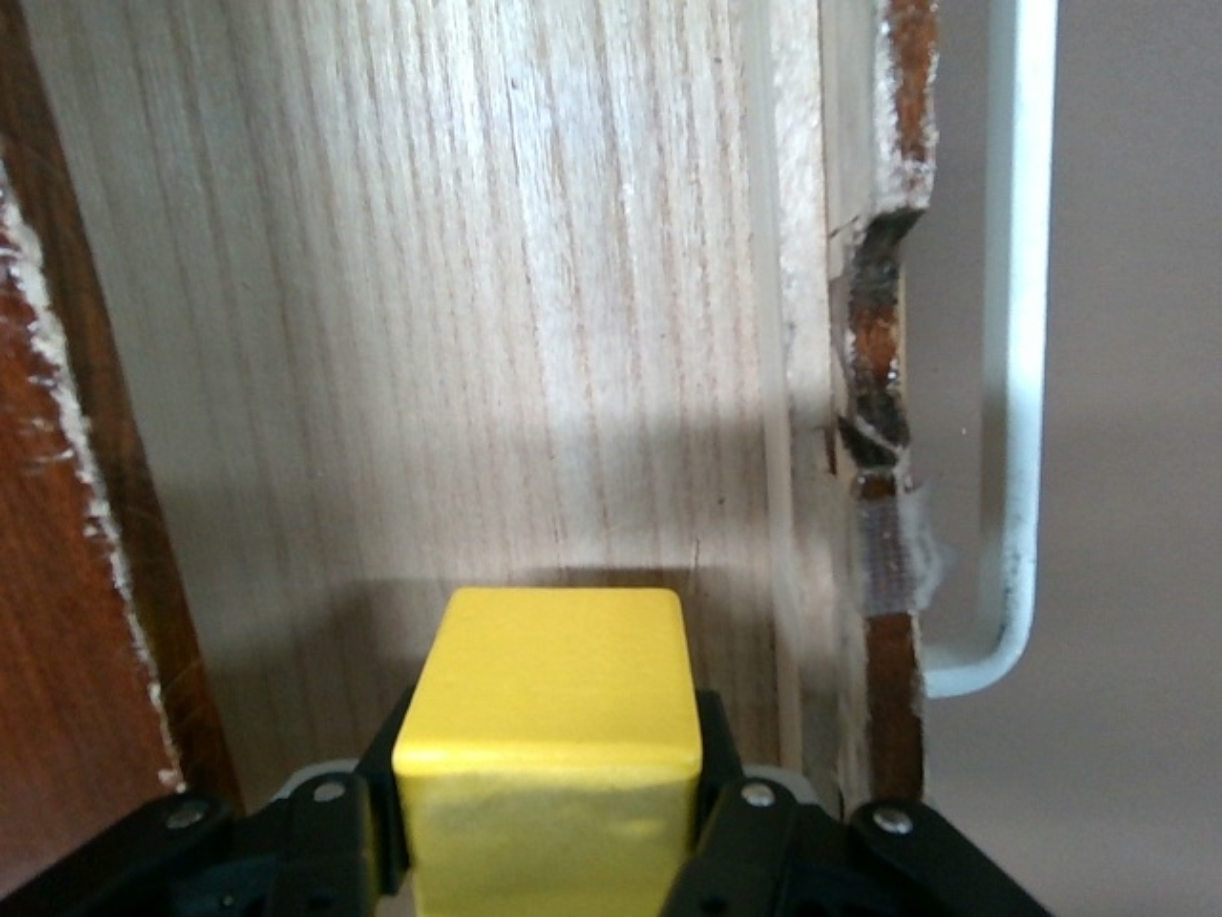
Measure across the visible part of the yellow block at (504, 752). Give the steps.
True size ≈ 4.8 cm
Endpoints: (396, 752), (699, 752)
Size in the image = 699 − 396 = 303 px
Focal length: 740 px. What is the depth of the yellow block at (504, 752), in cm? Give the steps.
Depth = focal length × true size / size in the image = 740 × 4.8 / 303 = 11.7 cm
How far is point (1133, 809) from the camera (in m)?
0.335
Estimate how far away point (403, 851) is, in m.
0.128
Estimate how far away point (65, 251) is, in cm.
10.5
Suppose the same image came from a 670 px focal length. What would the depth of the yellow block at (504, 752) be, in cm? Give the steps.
Depth = focal length × true size / size in the image = 670 × 4.8 / 303 = 10.6 cm
